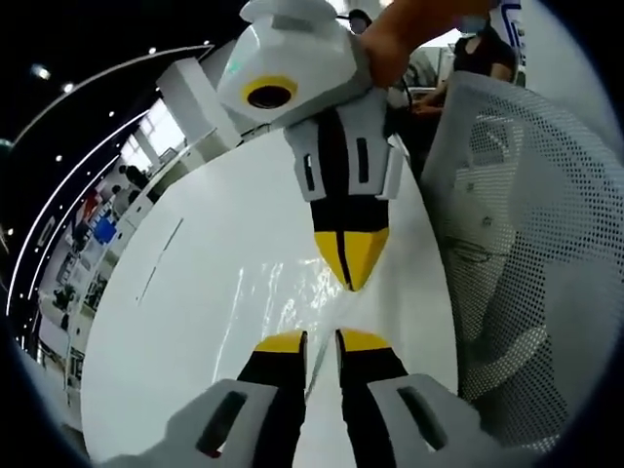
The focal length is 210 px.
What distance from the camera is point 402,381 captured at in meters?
0.054

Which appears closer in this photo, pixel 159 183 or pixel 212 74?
pixel 159 183

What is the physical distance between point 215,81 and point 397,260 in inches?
201.73

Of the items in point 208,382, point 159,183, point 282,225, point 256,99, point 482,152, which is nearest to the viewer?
point 256,99

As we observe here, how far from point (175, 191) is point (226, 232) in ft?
2.307

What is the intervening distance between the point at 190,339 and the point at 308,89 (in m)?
0.311

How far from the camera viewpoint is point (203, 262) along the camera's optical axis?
0.324 metres

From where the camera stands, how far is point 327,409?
0.128 meters

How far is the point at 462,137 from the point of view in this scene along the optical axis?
171 millimetres

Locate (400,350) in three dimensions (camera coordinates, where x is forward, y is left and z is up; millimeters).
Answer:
(144, -68, -96)

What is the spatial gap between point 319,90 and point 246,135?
16.674ft

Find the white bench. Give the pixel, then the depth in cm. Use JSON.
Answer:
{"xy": [185, 292], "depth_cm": 29.0}

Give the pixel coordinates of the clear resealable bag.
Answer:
[278,292]

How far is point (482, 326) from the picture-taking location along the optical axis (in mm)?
133

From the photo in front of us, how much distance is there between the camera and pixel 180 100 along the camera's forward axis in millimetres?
2941

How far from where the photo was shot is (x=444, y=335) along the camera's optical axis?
135 millimetres

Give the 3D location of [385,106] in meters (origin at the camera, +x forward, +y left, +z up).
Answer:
(0.093, -0.037, 0.071)

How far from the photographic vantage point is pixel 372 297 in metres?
0.186

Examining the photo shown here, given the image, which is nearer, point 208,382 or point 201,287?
point 208,382
